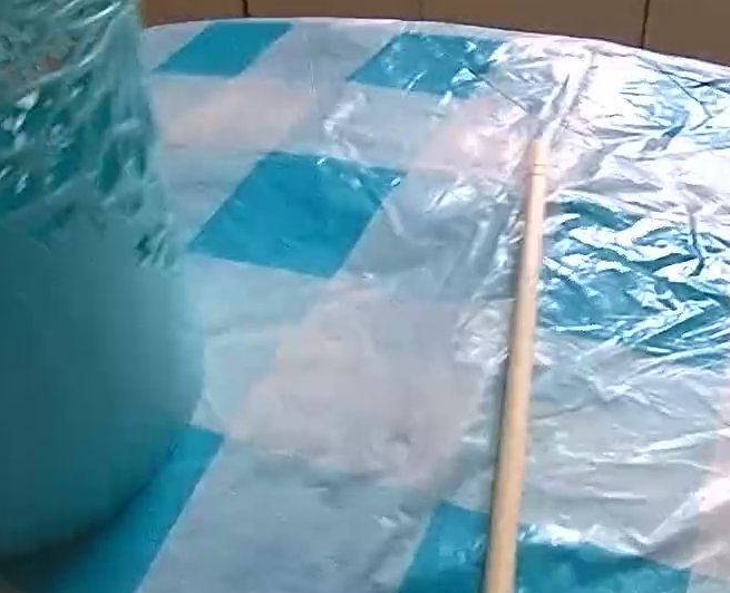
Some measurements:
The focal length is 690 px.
How far away does the single pale chopstick @ x=516, y=406 sit from the point where this was shot? In centimeters, please. Leave out the unit. 15.1
How far away does pixel x=587, y=420 sit from the point where this was shot? In centimeters, please. Leave out the unit. 14.7
How far away does pixel x=46, y=76 sit from the point where this was shot? In centimeters, please. Leave out the unit. 9.3
How far away does pixel x=133, y=434 sit from the point where this was shot? In centimeters, please. Leave out the unit. 14.1
